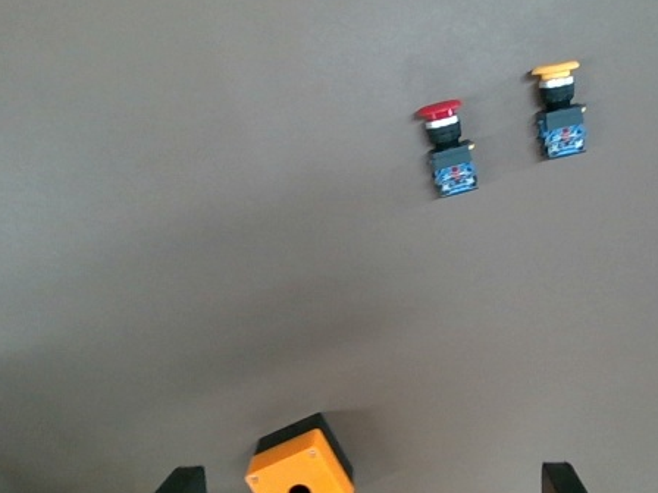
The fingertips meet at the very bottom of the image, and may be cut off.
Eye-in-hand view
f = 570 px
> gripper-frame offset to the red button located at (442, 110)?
right by 4.0cm; up by 15.3cm; forward by 32.4cm
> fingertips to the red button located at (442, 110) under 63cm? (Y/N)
Y
